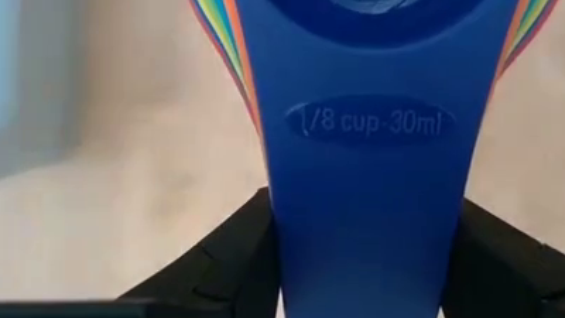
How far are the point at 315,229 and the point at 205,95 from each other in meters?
0.178

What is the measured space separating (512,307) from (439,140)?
0.027 meters

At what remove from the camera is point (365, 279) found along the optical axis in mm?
89

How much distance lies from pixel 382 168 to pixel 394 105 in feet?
0.039

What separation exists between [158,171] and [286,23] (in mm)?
209

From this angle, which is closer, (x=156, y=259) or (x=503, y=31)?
(x=503, y=31)

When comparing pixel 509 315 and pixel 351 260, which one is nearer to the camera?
pixel 509 315

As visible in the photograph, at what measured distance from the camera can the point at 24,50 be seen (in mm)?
236

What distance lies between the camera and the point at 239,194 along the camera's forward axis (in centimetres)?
25.2

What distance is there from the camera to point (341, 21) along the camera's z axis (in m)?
0.071

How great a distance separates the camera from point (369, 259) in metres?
0.087

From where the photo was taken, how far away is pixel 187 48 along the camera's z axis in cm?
24.9

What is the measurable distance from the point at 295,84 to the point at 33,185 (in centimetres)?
26.5

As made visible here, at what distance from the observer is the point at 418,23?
68 mm

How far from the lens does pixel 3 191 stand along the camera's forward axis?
11.55 inches

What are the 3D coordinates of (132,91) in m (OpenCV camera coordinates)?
(-0.084, -0.038, 0.262)

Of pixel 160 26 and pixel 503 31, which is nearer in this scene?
pixel 503 31

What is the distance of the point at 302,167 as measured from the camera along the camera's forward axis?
79mm

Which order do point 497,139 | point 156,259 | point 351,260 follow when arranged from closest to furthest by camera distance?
point 351,260 < point 497,139 < point 156,259

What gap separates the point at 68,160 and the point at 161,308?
0.265 m

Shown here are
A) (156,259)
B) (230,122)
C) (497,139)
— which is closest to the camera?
(497,139)

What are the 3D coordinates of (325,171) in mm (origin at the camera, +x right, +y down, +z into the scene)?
(8, 2, 79)

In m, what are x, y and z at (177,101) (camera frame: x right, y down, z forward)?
(-0.057, -0.032, 0.255)
